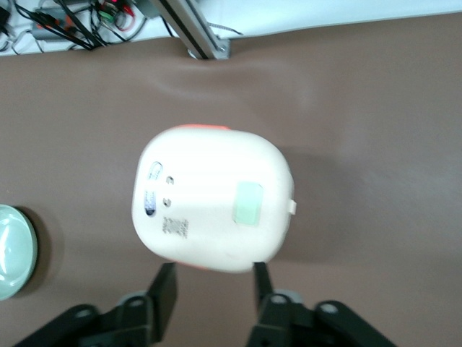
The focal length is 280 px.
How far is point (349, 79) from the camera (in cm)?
46.3
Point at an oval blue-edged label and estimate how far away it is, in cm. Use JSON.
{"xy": [154, 173], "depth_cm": 32.9}
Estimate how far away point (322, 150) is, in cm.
46.5
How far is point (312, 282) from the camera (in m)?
0.448
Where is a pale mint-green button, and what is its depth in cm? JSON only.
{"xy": [249, 193], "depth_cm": 30.7}
